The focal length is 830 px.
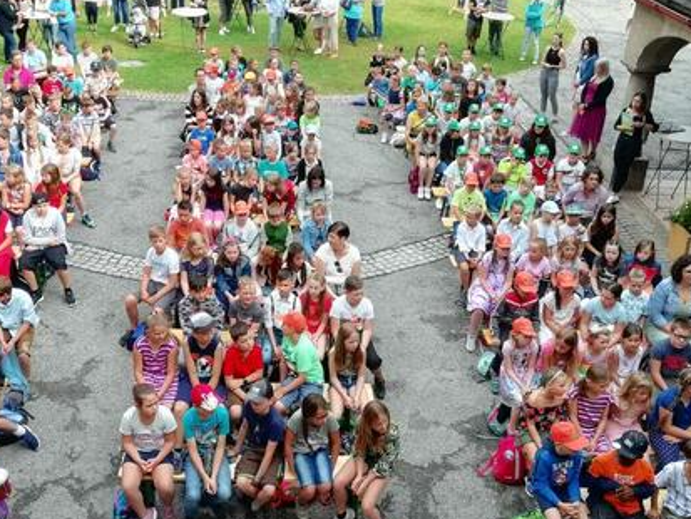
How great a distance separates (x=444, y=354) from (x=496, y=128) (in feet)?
15.5

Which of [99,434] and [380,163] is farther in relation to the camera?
[380,163]

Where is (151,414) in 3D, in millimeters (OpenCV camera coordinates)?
(-1545, 1231, 6541)

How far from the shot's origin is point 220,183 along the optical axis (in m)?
10.6

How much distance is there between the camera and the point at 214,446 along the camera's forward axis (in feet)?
22.6

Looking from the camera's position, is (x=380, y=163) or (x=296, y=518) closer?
(x=296, y=518)

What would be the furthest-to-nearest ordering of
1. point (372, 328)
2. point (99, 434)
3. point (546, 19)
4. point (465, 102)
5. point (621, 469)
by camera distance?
1. point (546, 19)
2. point (465, 102)
3. point (372, 328)
4. point (99, 434)
5. point (621, 469)

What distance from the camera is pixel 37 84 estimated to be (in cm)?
1465

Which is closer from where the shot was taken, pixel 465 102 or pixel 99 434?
pixel 99 434

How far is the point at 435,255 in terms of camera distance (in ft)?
38.8

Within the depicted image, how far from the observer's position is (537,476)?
21.6 feet

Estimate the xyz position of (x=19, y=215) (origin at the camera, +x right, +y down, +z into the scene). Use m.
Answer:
(-4.11, -0.56, 10.23)

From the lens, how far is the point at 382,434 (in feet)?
21.0

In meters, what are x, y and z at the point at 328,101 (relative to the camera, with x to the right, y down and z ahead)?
(-0.37, -3.44, 17.99)

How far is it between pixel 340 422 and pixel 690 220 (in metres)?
6.62

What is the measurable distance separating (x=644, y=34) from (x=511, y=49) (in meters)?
9.53

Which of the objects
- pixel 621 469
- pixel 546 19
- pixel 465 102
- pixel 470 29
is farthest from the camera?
pixel 546 19

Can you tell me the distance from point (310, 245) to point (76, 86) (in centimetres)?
717

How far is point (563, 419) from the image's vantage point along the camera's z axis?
7396mm

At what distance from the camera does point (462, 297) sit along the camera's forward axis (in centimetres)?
1072

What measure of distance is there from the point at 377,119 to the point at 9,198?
8791mm

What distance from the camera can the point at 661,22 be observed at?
42.1 feet

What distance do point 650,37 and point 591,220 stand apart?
382 centimetres
